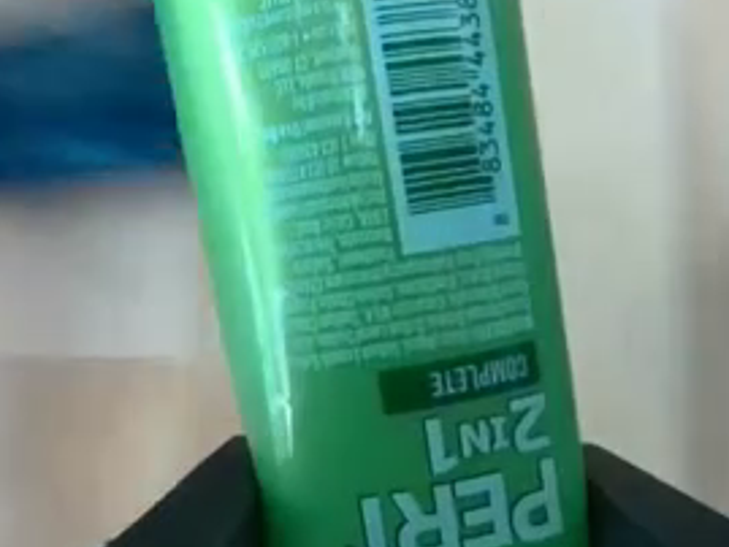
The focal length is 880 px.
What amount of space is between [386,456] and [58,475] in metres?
0.11

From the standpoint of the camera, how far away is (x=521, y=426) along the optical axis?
0.09 m

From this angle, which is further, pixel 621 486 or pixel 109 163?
pixel 109 163

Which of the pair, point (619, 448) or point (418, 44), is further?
point (619, 448)

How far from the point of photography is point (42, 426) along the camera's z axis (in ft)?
0.56

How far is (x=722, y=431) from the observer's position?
16.3 cm

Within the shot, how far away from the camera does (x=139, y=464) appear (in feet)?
0.55

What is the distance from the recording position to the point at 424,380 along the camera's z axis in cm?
8.3

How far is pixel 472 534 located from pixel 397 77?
0.04m

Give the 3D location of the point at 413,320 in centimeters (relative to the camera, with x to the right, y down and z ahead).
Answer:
(0.4, 0.5, 8.2)

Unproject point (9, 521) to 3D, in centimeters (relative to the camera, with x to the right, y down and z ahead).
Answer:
(-7.0, 4.9, 16.8)

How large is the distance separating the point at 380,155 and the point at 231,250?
0.02m

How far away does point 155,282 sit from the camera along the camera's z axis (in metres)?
0.17

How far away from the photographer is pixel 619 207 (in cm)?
16.9

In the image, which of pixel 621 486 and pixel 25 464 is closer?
pixel 621 486

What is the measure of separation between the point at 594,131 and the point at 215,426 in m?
0.09

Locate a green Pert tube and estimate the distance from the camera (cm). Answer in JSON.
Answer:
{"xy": [369, 239], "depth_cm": 8.2}

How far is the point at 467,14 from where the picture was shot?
0.08 meters
